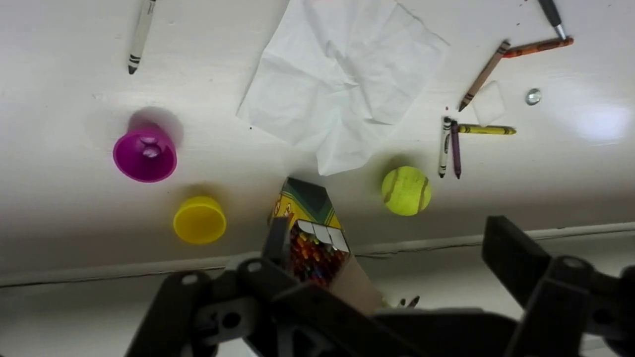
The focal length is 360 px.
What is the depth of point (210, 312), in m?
0.107
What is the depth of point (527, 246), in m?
0.130
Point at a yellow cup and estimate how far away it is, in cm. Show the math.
Pixel: (199, 220)
Edge pixels: (173, 220), (226, 220)
Size in pixels = 226 - 173 = 53 px
Real size ≈ 5.7 cm
Depth = focal length * real size / size in pixels = 360 * 5.7 / 53 = 38.7 cm
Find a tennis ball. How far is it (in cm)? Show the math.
Pixel: (407, 190)
Edge pixels: (406, 165), (406, 215)
Size in pixels = 215 - 165 = 50 px
Real size ≈ 6.1 cm
Depth = focal length * real size / size in pixels = 360 * 6.1 / 50 = 43.9 cm
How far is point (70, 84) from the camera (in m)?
0.348
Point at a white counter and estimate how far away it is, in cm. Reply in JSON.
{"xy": [59, 113], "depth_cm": 36.0}
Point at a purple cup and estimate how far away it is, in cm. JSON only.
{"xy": [145, 152], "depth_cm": 38.8}
